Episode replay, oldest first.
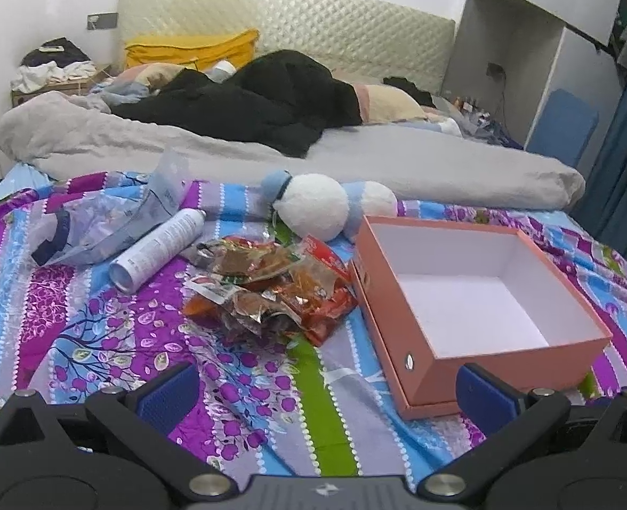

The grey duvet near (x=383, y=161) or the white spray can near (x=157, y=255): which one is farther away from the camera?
The grey duvet
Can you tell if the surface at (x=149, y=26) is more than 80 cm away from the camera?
Yes
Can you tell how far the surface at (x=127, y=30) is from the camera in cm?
164.6 cm
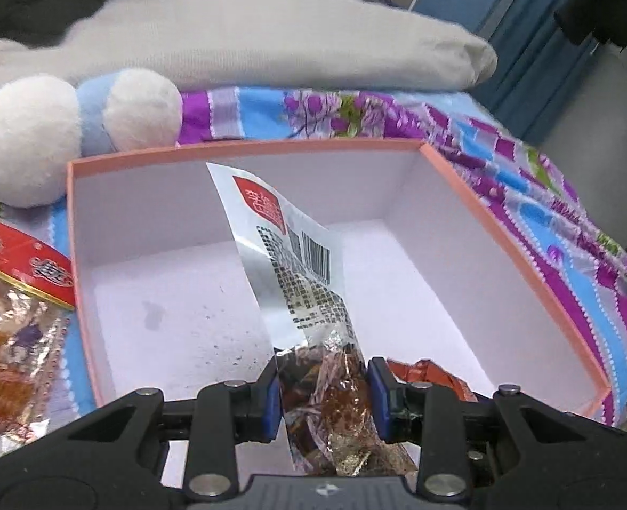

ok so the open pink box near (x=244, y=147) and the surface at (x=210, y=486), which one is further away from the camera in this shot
The open pink box near (x=244, y=147)
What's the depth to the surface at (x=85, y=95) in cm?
31.7 cm
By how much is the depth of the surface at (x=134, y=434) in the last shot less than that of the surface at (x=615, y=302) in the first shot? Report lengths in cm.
67.9 cm
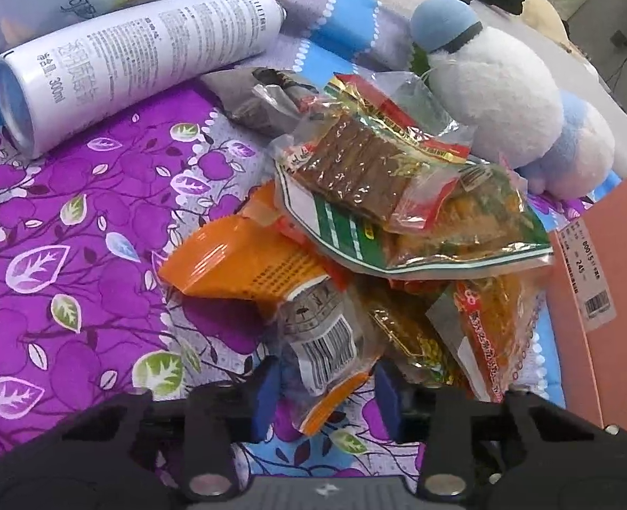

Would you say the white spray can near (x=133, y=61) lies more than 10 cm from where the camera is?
Yes
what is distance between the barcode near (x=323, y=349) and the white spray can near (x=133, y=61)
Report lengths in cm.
16.9 cm
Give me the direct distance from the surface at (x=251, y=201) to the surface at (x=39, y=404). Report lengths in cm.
12.6 cm
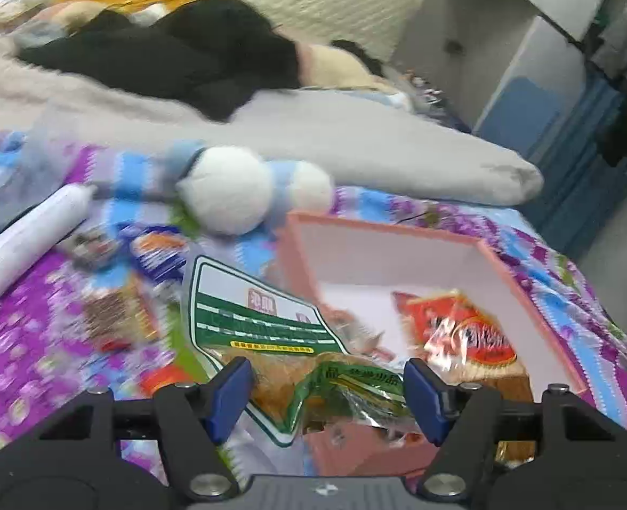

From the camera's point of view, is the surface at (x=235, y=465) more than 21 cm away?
Yes
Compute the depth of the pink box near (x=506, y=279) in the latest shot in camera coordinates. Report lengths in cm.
56.3 cm
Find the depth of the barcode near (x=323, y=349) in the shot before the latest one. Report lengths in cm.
15.3 cm
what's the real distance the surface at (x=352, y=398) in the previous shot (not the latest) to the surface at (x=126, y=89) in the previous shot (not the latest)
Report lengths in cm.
19.3 cm
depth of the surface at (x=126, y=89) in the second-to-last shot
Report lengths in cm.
18.0 cm
